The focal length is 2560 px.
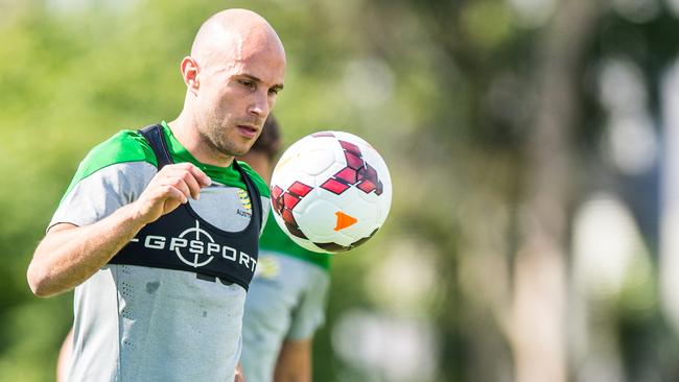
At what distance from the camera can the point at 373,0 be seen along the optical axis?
178ft

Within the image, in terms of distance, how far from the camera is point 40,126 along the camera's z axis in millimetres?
40125

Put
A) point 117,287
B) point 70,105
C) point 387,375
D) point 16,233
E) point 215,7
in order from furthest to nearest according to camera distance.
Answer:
point 387,375 → point 215,7 → point 70,105 → point 16,233 → point 117,287

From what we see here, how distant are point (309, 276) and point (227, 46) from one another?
15.6 ft

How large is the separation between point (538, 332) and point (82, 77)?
14883mm

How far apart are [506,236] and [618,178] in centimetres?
294

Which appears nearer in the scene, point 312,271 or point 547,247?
point 312,271

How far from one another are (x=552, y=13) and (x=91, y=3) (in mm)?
9694

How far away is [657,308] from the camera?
58.5m

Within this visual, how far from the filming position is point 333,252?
34.9 feet

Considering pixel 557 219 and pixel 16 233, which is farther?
pixel 557 219

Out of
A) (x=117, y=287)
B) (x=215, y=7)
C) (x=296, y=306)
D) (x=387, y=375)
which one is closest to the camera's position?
(x=117, y=287)

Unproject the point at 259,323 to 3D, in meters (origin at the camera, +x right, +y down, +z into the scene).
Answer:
(-0.43, 0.71, 13.77)

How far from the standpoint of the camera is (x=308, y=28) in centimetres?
5656

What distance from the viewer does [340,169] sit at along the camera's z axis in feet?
34.2

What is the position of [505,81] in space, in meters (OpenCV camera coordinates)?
(3.73, -2.46, 57.59)

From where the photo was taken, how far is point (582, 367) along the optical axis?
56969 millimetres

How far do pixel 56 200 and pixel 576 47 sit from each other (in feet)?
65.1

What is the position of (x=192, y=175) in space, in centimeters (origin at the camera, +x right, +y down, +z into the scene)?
(-48, -5, 828)

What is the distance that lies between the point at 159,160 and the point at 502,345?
49.5 meters

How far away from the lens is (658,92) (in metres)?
55.6

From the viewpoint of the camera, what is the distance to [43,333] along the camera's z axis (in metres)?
34.7

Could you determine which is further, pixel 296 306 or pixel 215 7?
pixel 215 7
